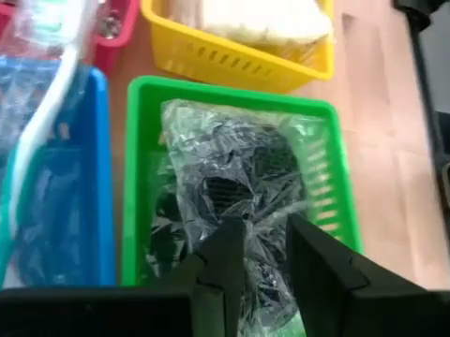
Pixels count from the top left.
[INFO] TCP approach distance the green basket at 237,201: 4.1 cm.
